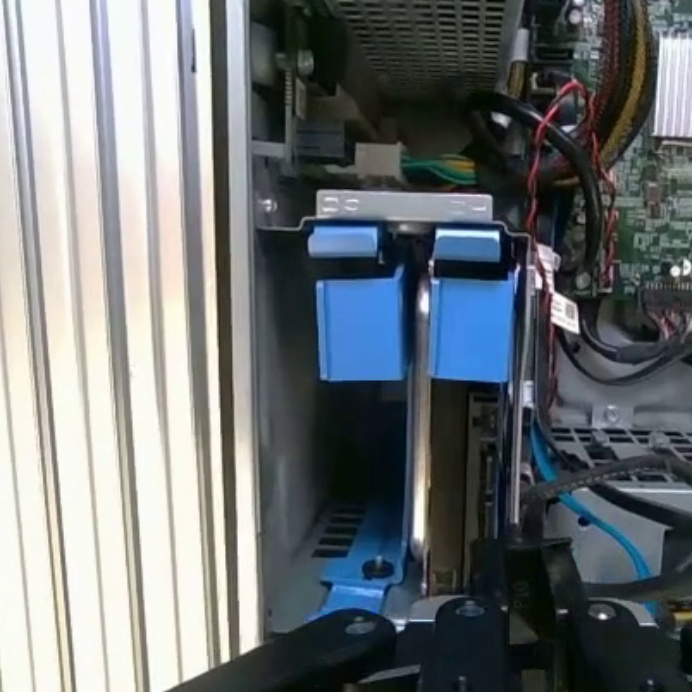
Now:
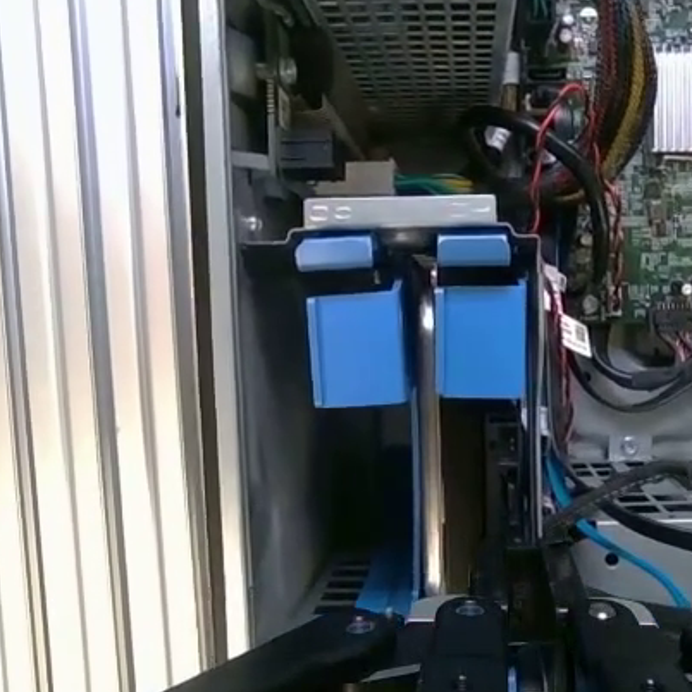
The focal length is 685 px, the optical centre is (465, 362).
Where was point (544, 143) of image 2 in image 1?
[544, 135]
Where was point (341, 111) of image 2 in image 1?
[354, 92]
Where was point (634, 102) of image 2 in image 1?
[634, 95]
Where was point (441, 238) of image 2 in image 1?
[439, 233]
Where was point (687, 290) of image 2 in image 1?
[676, 271]
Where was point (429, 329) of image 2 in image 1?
[425, 313]
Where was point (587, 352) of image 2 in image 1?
[576, 328]
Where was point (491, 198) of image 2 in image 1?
[488, 198]
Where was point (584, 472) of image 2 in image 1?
[567, 437]
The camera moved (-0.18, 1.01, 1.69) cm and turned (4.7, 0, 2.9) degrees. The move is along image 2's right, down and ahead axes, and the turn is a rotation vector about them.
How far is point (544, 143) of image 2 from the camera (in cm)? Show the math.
Same point in image 1: (544, 135)
Lens distortion: small
Without the rotation = (544, 135) rotated by (-4.7, 0, -2.9) degrees = (532, 192)
Parallax in y = 192 − 143 = 49 px
Pixels from centre = 192 − 362 = -170 px
Depth = (focal length × move down − pixels from centre × move ahead) / parallax = (685 × 1.01 − (-170) × 1.69) / 49 = (691.85 − (-287.3)) / 49 = 979.15 / 49 = 20.0 cm
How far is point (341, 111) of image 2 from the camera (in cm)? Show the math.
Same point in image 1: (354, 92)
Lens distortion: small
Without the rotation = (354, 92) rotated by (-4.7, 0, -2.9) degrees = (345, 161)
Parallax in y = 161 − 111 = 50 px
Pixels from centre = 161 − 362 = -201 px
Depth = (focal length × move down − pixels from centre × move ahead) / parallax = (685 × 1.01 − (-201) × 1.69) / 50 = (691.85 − (-339.69)) / 50 = 1031.54 / 50 = 20.6 cm
